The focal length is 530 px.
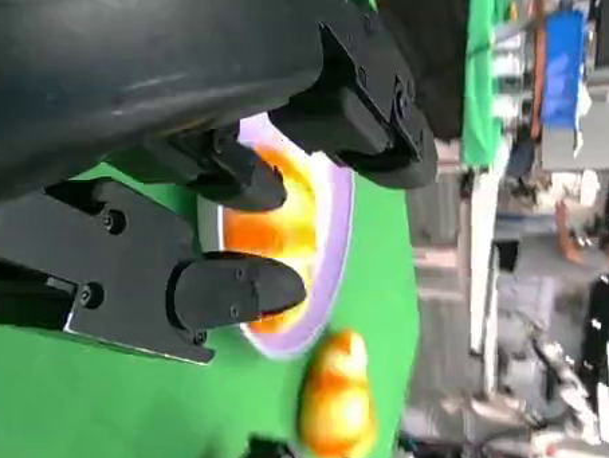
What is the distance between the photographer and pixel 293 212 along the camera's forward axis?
267 mm

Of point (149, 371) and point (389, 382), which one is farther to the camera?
point (389, 382)

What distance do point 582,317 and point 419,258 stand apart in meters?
4.455

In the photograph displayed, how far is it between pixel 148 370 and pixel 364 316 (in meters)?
0.350

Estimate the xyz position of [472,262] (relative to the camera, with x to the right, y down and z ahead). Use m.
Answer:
(0.450, 0.090, 1.393)

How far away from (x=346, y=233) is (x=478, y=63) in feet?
2.402

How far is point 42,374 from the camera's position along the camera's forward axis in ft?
0.614

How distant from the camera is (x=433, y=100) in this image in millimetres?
1079

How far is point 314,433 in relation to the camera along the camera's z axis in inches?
15.76

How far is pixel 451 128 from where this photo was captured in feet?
3.633

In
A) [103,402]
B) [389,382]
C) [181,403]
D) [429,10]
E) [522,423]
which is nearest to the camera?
[103,402]

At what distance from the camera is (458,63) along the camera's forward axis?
3.323 feet

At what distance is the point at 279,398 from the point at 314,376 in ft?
0.146

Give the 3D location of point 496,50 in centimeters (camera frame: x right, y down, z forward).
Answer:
(37.9, -35.4, 101.9)

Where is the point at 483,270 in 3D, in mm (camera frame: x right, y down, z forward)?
(565, 132, 1640)

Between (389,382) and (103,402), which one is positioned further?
(389,382)

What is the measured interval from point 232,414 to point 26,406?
15.1 centimetres

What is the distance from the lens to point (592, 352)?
16.864 feet

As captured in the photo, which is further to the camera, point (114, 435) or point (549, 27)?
point (549, 27)

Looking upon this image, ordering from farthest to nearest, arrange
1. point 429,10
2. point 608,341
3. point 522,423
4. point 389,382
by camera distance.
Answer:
1. point 608,341
2. point 522,423
3. point 429,10
4. point 389,382

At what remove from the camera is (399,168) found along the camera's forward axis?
151mm

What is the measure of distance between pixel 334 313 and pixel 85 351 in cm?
29.3

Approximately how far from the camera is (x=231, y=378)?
31.2cm
